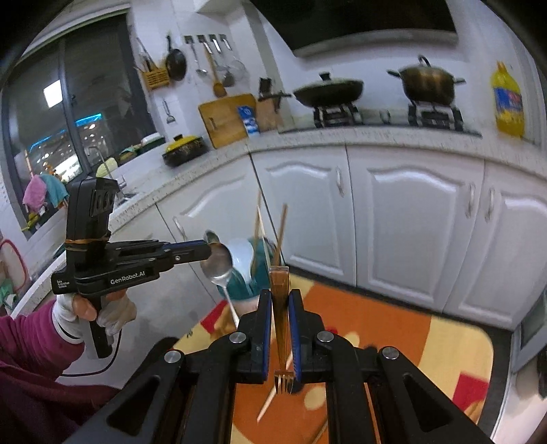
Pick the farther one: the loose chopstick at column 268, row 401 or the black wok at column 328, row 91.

black wok

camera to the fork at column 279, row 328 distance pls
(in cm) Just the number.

11.9

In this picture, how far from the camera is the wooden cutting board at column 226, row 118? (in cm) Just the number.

100.7

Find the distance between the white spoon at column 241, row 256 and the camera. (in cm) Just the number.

38.7

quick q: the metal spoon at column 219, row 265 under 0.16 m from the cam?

No.

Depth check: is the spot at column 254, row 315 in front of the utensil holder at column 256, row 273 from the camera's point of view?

Yes.

